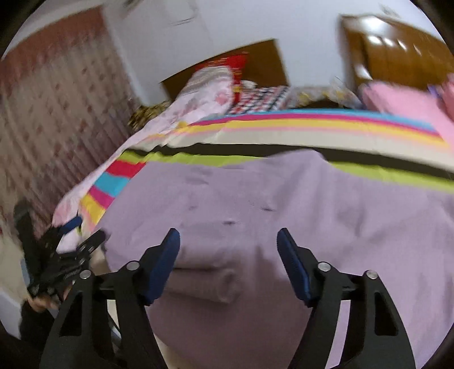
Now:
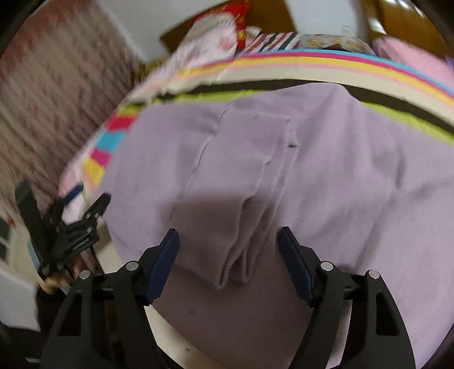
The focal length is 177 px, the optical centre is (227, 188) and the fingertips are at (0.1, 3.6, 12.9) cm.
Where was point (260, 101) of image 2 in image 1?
[247, 167]
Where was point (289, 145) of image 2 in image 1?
[266, 208]
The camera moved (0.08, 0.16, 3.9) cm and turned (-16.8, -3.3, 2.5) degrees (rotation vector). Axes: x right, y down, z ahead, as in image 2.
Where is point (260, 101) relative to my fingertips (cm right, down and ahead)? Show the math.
Match in image 1: (247, 167)
Lens distortion: too large to triangulate
Estimated depth ≈ 17.3 cm
Right of the camera ≈ 3.6 cm
Down from the camera ≈ -9.4 cm
From the fingertips = (right, down, depth) - fingertips = (3.6, -9.4, 17.3) - (0.1, 3.6, 12.9) = (3.5, -13.0, 4.4) cm
Between the fingers? no
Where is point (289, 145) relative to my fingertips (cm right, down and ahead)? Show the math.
Match in image 1: (266, 208)
Lens distortion: too large to triangulate
Estimated depth ≈ 12.9 cm
Right of the camera ≈ 4.8 cm
Down from the camera ≈ -3.4 cm
From the fingertips = (right, down, depth) - fingertips = (4.8, -3.4, 12.9) - (0.1, 3.6, 12.9) = (4.7, -7.0, 0.0) cm
Between the fingers? no
